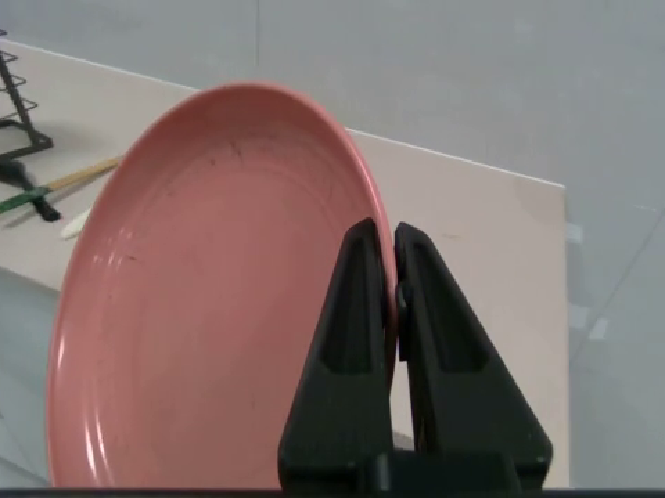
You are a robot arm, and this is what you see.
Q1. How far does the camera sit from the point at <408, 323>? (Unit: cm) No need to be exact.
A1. 9

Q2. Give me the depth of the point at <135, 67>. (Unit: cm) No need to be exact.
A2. 101

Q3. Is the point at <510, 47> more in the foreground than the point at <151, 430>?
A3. no

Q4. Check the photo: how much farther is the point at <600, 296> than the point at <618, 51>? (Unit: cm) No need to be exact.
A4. 23

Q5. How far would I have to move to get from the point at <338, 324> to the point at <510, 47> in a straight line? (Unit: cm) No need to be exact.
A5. 74

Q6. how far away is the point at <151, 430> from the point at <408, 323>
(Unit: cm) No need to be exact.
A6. 12

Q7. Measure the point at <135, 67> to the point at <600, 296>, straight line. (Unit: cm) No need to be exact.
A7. 108

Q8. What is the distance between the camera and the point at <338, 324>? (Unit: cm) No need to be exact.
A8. 9

